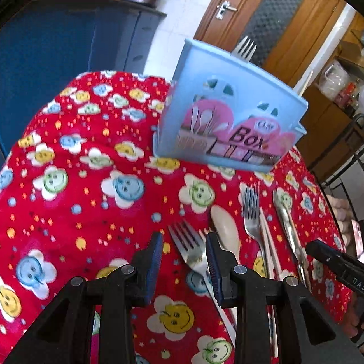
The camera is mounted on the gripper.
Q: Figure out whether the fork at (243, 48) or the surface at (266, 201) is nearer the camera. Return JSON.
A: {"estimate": "fork at (243, 48)"}
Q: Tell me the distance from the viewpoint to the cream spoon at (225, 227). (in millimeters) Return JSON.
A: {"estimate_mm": 161}
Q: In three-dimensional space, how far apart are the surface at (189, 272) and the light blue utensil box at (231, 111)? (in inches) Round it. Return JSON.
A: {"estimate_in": 6}
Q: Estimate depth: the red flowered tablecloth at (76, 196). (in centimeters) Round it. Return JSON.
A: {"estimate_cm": 13}
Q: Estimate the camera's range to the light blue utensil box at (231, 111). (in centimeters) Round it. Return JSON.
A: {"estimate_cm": 16}
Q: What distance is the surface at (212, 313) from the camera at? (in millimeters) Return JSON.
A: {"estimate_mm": 115}
